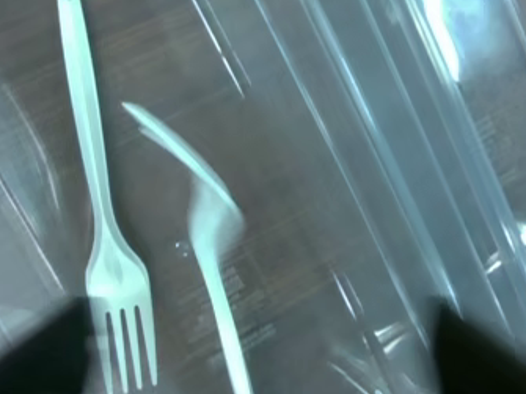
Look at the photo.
Query: From the jaws, how far left or right is the fork @ (x=118, y=291)?
Result: Lining my fingers up with the fork @ (x=118, y=291) takes a sideways move of 0.066 meters to the left.
Query: How far does the arm still need to advance before the fingertips are even with the fork @ (x=118, y=291)?
Result: The fingertips would come level with the fork @ (x=118, y=291) after a forward move of 0.107 meters.
